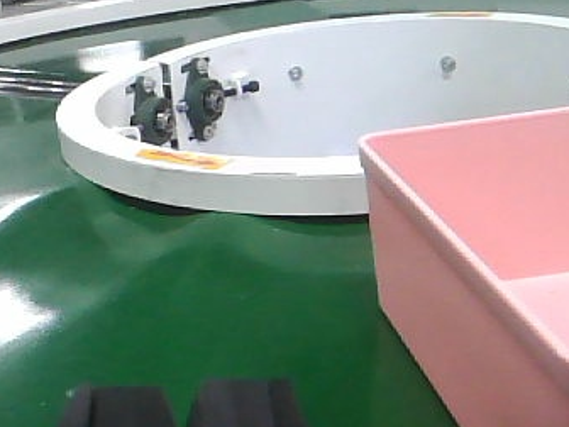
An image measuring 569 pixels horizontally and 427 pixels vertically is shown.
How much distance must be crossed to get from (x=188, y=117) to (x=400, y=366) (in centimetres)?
65.4

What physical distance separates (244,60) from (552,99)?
368mm

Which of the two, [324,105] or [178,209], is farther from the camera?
[324,105]

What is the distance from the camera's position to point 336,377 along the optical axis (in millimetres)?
427

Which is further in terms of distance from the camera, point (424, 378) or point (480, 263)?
point (424, 378)

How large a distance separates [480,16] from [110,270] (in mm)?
688

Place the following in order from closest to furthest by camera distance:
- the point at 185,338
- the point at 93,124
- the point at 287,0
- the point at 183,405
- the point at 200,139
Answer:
the point at 183,405
the point at 185,338
the point at 93,124
the point at 200,139
the point at 287,0

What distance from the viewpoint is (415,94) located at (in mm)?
1128

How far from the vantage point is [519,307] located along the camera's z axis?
0.951 feet

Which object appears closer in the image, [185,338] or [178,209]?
[185,338]

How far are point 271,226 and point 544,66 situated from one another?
0.53 meters

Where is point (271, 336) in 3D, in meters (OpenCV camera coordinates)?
(-0.007, 0.068, 0.466)

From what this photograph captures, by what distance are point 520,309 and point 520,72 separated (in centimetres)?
79.7

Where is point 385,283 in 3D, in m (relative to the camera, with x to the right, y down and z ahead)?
(0.053, 0.038, 0.457)

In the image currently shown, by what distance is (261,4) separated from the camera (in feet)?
5.19

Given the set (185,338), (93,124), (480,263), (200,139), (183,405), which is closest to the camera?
(480,263)

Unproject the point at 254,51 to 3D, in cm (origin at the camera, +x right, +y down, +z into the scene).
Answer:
(-3.9, -21.0, 109.4)

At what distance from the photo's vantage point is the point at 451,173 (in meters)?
0.48

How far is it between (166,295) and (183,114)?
21.30 inches

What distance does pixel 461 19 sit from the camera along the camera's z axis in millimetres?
1080

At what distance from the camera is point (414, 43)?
1.11m

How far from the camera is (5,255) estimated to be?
589 mm

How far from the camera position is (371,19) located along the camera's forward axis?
112.7cm
